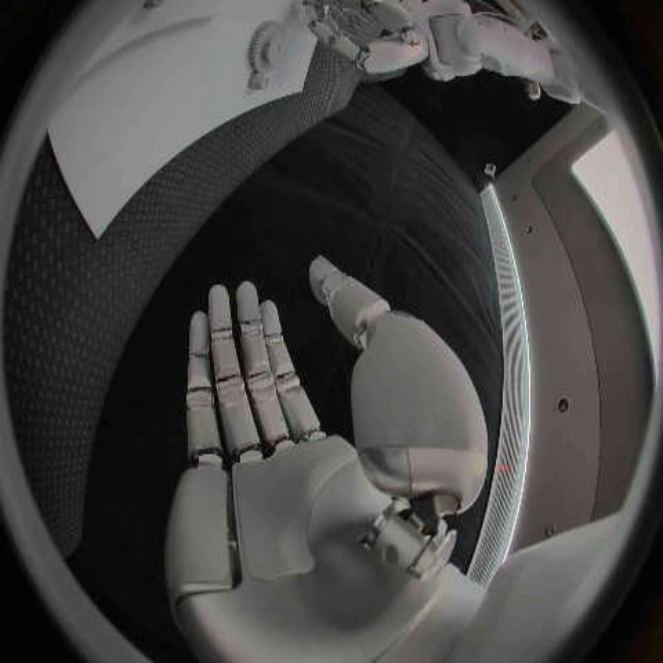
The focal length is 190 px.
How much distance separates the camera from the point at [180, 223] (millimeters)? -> The point at [180, 223] sits about 187 millimeters away.
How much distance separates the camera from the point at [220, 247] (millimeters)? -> About 253 millimeters from the camera.
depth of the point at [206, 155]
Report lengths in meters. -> The camera is 0.163 meters from the point at [206, 155].
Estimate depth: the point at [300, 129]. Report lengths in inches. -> Its depth is about 13.6 inches.
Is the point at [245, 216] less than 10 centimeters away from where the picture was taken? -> No
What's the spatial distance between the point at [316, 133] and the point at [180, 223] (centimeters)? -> About 39.1 centimeters, straight-line.
